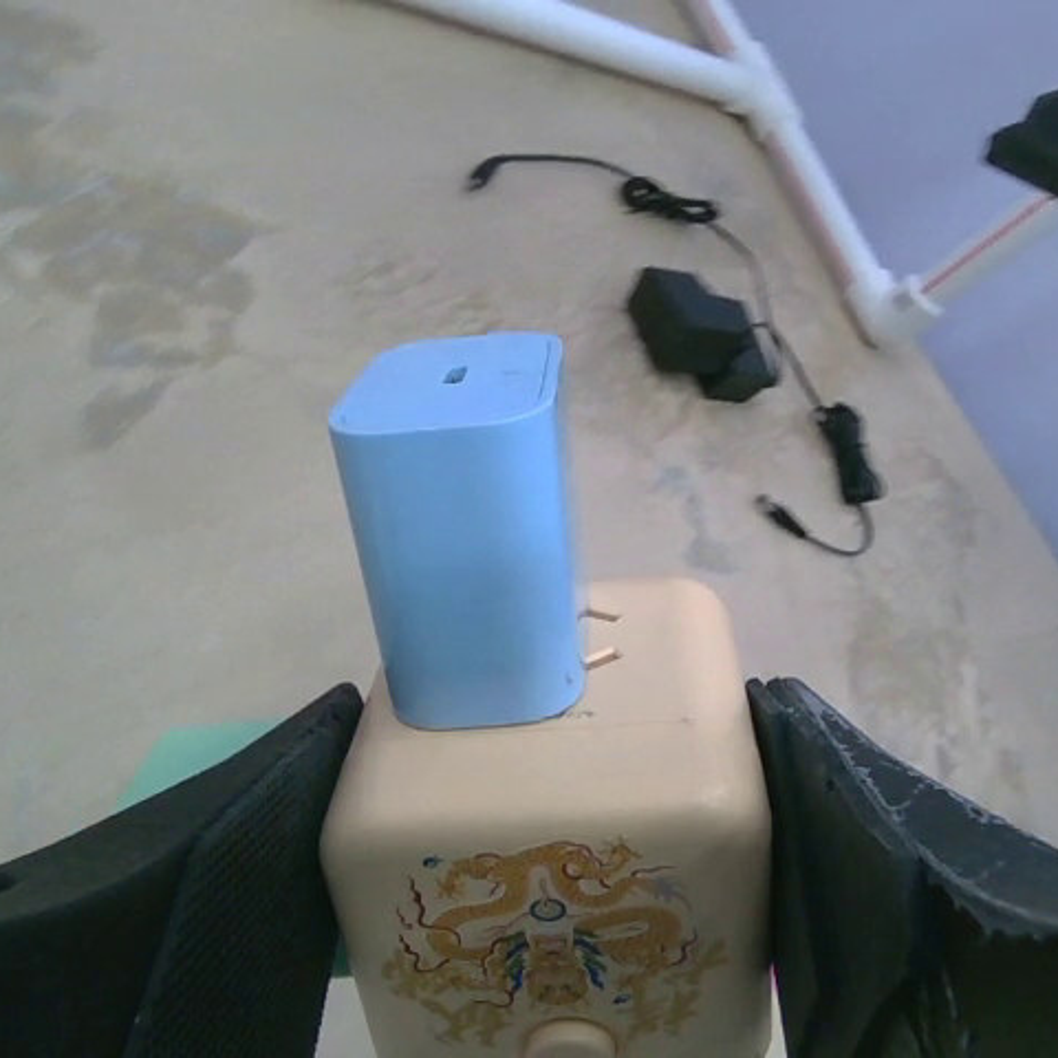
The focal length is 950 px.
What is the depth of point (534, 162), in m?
0.481
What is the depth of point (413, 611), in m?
0.114
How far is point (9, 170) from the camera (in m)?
0.291
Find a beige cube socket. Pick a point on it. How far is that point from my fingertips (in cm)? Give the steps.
Where the fingertips would meet: pixel (574, 693), depth ≈ 14.8 cm
Beige cube socket: pixel (549, 849), depth ≈ 11.1 cm
Ahead = object depth − fingertip depth = 11.1 − 14.8 = -3.7 cm
Right of the fingertips ≈ -0.1 cm
Down from the fingertips ≈ 1.2 cm
Total distance = √(ahead² + right² + down²) = √((-3.7)² + (-0.1)² + 1.2²) = 3.9 cm
